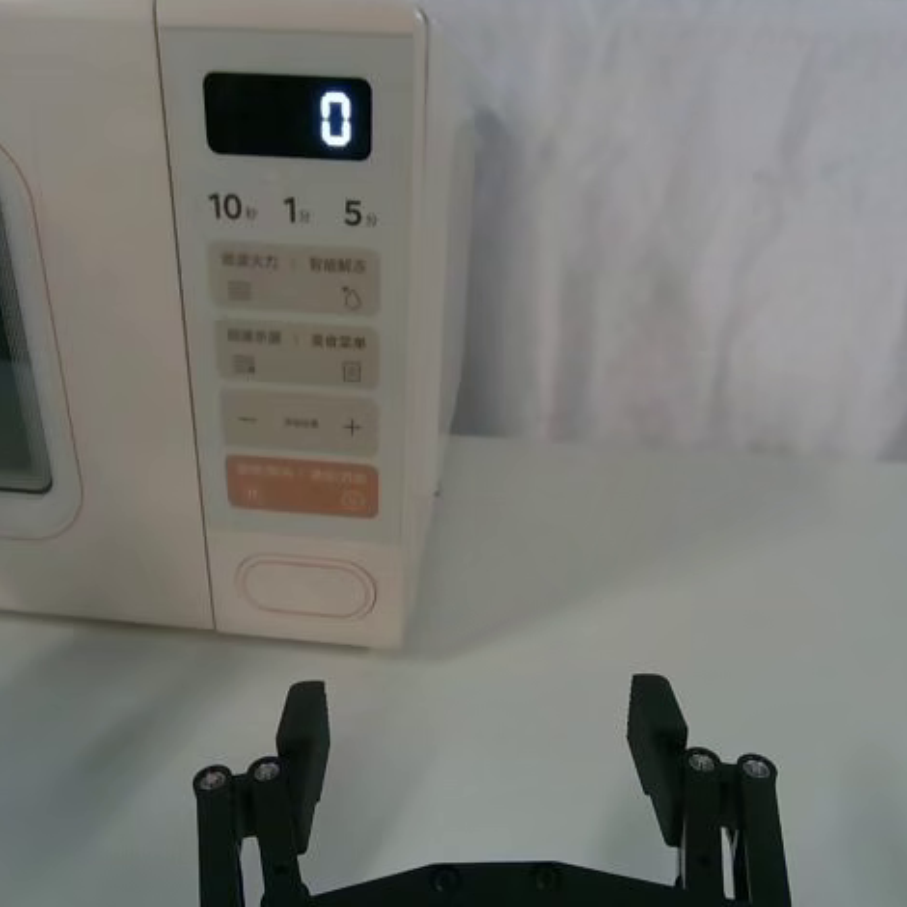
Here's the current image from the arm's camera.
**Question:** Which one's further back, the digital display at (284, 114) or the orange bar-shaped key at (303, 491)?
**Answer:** orange bar-shaped key

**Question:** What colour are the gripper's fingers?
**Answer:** The gripper's fingers are black.

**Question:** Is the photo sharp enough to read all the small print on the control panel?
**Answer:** No, the photo is slightly soft, so some of the small print on the panel is blurry.

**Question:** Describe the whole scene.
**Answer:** A pale microwave with a control panel stands on a white surface at the left, only partly in view. Behind the surface hangs what looks like wrinkled whitish fabric, and the two jaws of an open gripper reach in from the bottom edge.

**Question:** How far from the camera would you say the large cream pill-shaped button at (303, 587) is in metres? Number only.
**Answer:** 0.307

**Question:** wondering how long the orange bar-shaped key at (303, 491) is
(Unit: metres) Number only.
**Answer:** 0.057

